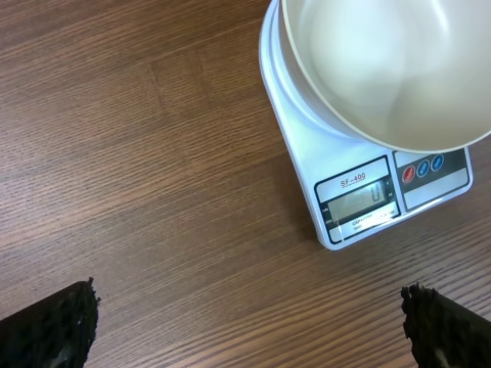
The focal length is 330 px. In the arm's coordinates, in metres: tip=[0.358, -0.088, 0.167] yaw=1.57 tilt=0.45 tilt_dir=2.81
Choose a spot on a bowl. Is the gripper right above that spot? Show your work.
Bowl: at (411, 72)
Spot straight below the gripper: (223, 218)
Gap right in the image: about 0.140 m
Gap up in the image: about 0.117 m
Image right, in the arm's axes = (cos(yaw), sin(yaw)) = (cos(1.57), sin(1.57)) = (0.001, 1.000)
Image up, in the arm's axes = (-sin(yaw), cos(yaw)) = (-1.000, 0.001)
Move = gap right * image right + gap up * image up = 0.140 * (0.001, 1.000) + 0.117 * (-1.000, 0.001) = (-0.117, 0.140) m
Goal = tip + move = (0.358, -0.088) + (-0.117, 0.140) = (0.241, 0.052) m
Length of the move = sqrt((-0.117)^2 + 0.140^2) = 0.182 m
Lined up (within 0.02 m)? 0.182 >= 0.02, so no
